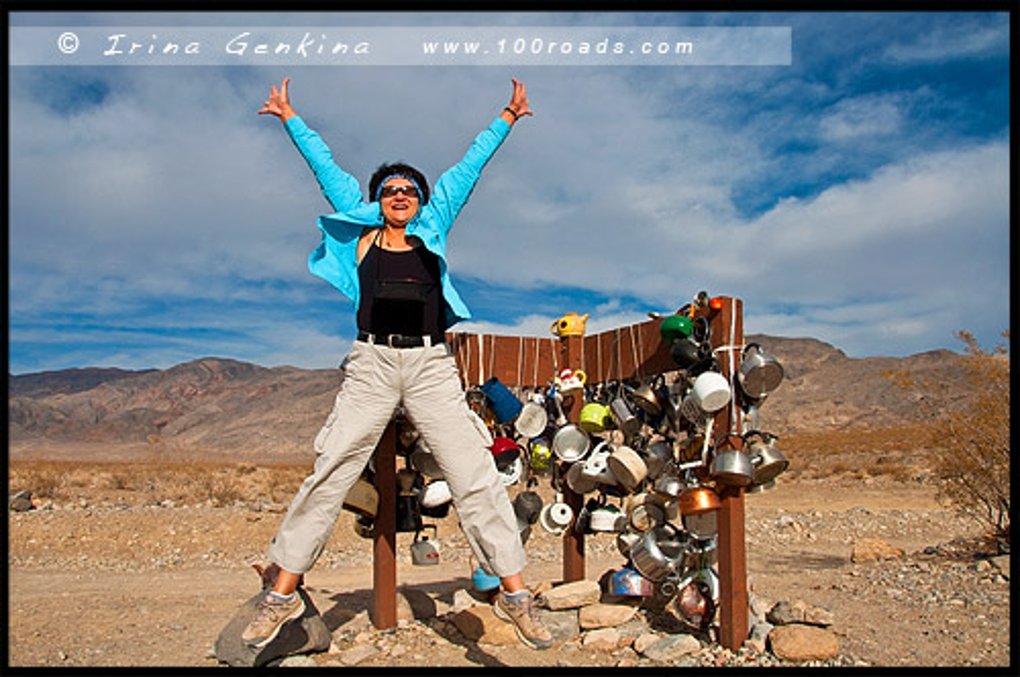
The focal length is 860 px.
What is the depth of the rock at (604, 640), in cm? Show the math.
Edge pixels: (581, 639), (621, 639)
True size ~ 21.7 cm
Size in pixels = 621 - 581 = 40 px
Distance = focal length * true size / size in pixels = 860 * 21.7 / 40 = 466.6 cm
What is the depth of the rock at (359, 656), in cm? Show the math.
Edge pixels: (342, 663), (375, 646)
True size ~ 19.1 cm
Size in pixels = sqrt((375 - 342)**2 + (663 - 646)**2) = 37 px
Distance = focal length * true size / size in pixels = 860 * 19.1 / 37 = 443.9 cm
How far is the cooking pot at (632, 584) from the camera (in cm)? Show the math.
Edge pixels: (606, 583), (651, 583)
True size ~ 26.0 cm
Size in pixels = 651 - 606 = 45 px
Distance = focal length * true size / size in pixels = 860 * 26.0 / 45 = 496.9 cm
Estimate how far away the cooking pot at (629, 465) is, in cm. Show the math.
Edge pixels: (611, 451), (643, 483)
True size ~ 26.5 cm
Size in pixels = sqrt((643 - 611)**2 + (483 - 451)**2) = 45 px
Distance = focal length * true size / size in pixels = 860 * 26.5 / 45 = 506.4 cm
